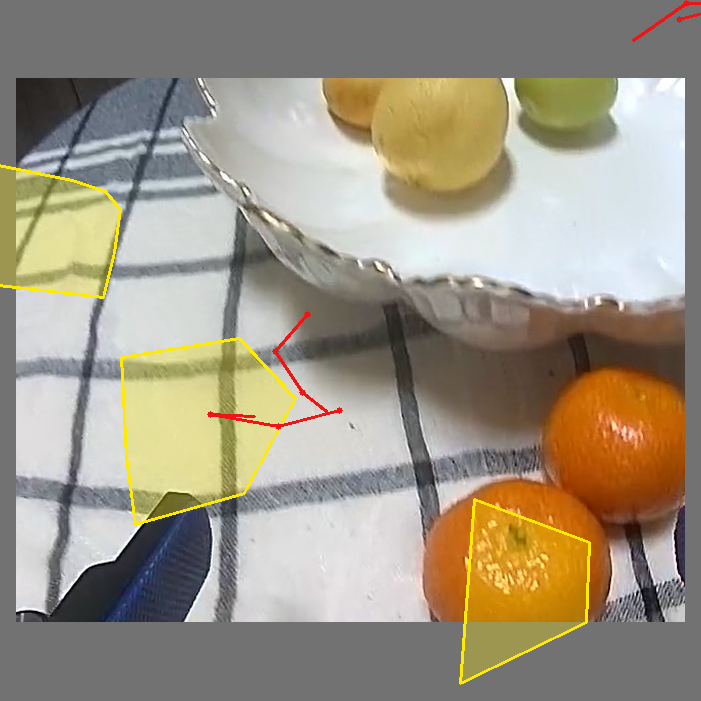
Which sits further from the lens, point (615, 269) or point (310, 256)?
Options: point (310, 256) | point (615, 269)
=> point (615, 269)
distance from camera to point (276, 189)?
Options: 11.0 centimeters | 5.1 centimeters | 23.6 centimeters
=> 23.6 centimeters
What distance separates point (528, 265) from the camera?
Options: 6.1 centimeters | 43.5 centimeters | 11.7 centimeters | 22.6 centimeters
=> 22.6 centimeters
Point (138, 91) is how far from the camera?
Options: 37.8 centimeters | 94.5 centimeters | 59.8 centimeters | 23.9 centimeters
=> 37.8 centimeters
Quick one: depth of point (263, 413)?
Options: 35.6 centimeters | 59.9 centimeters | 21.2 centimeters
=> 21.2 centimeters
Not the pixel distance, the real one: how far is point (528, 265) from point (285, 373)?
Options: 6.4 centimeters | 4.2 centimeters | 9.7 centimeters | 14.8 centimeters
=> 9.7 centimeters
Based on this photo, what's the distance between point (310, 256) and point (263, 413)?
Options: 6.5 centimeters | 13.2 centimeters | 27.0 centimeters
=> 6.5 centimeters
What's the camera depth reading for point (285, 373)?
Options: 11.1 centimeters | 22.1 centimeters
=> 22.1 centimeters
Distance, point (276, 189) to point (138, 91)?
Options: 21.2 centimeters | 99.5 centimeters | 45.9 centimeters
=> 21.2 centimeters
